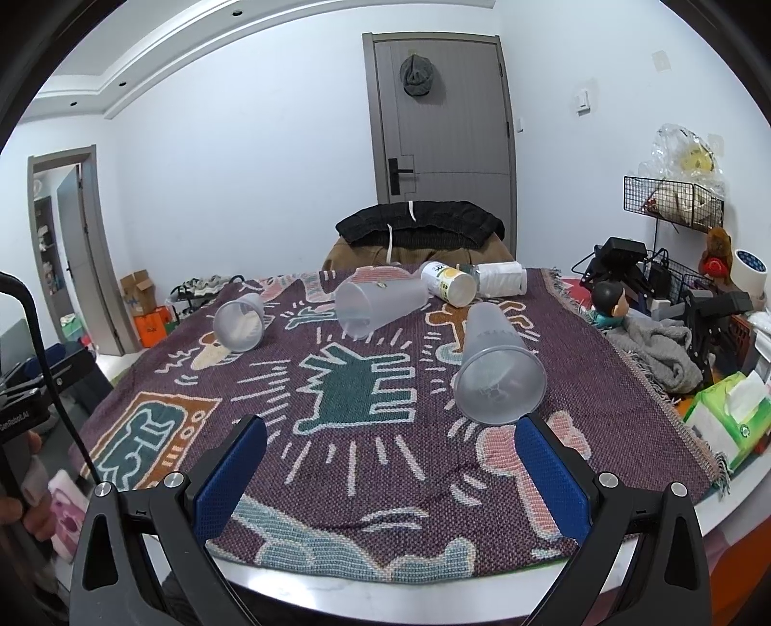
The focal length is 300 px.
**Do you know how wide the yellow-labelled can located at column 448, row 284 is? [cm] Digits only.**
5.8

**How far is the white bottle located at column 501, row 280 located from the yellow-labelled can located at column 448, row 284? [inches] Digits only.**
4.2

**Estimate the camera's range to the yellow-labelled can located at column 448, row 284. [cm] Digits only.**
48.8

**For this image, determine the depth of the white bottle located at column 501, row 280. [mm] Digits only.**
509

